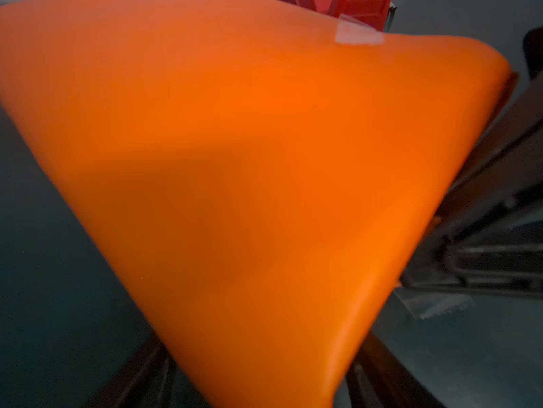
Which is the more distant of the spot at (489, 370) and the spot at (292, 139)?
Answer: The spot at (489, 370)
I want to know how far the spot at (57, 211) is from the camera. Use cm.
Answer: 14.0 centimeters
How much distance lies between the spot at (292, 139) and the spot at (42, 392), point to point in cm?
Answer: 14.6 centimeters
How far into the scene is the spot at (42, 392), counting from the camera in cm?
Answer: 9.8 centimeters
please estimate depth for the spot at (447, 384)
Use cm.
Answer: 11.2 centimeters
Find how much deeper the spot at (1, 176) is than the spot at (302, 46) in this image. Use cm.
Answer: 6.8 centimeters
